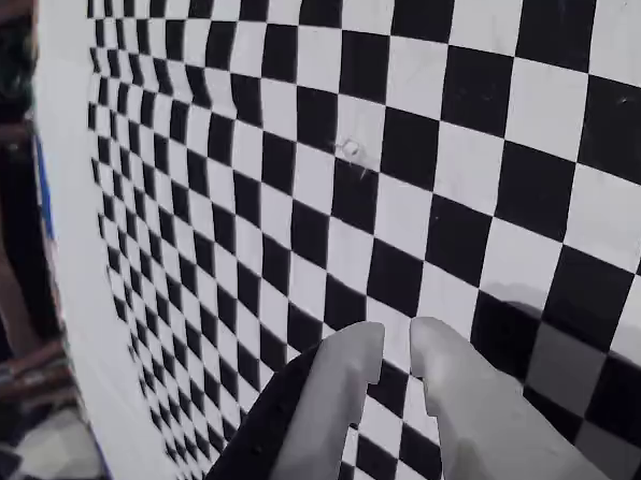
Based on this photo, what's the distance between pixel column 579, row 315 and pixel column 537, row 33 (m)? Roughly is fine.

0.07

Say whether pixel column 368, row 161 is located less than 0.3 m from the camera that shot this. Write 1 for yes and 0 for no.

1

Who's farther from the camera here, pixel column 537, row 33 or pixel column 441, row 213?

pixel column 441, row 213

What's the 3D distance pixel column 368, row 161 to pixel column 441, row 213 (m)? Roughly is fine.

0.03

